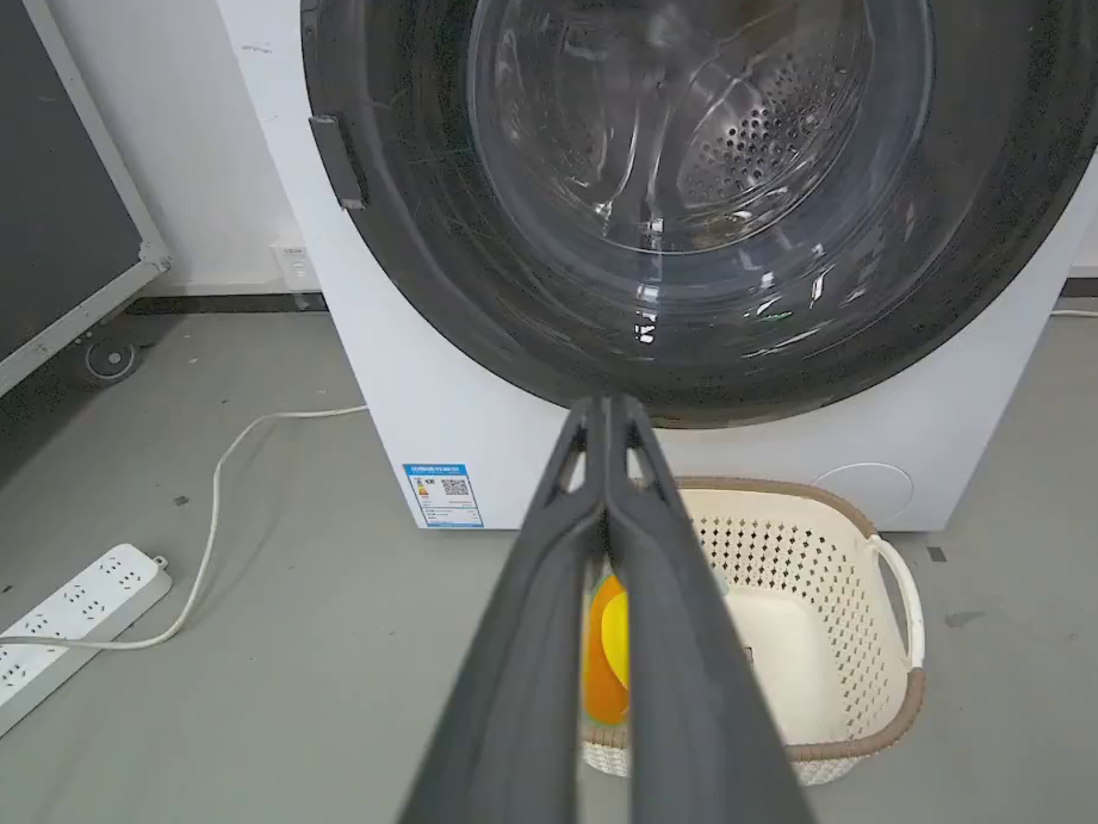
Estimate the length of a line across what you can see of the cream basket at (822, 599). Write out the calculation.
True size ≈ 23.4 cm
Opposite edges: (774, 482), (884, 748)
Size in the image = √((884 - 774)² + (748 - 482)²) = 288 px
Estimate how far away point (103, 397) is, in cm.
101.6
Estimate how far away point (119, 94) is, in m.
0.93
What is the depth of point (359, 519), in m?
0.75
